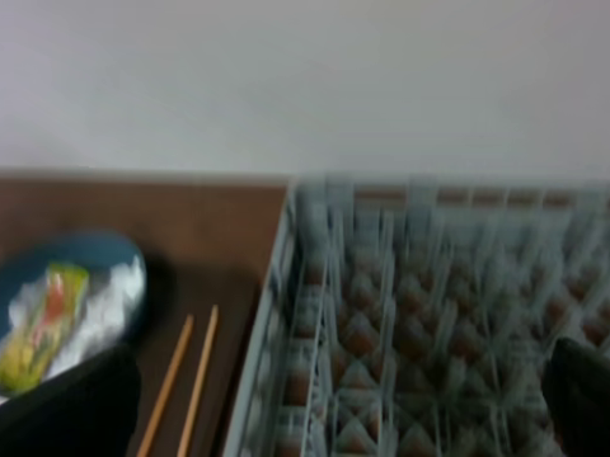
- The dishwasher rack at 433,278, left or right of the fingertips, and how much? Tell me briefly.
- Approximately 4.3 in to the right.
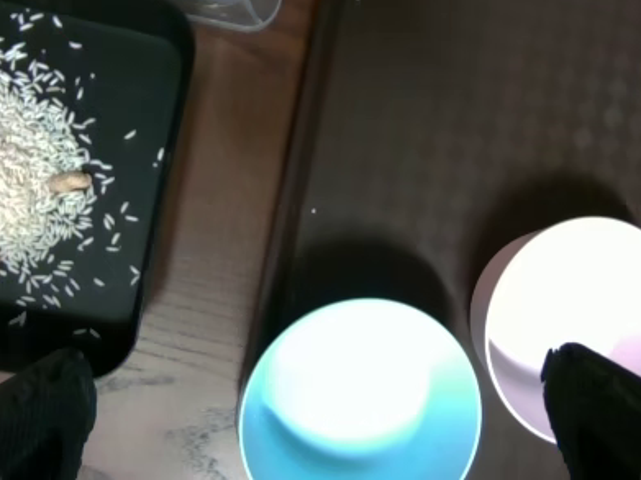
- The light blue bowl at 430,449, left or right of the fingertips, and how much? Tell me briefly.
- Approximately 2.4 in to the right.
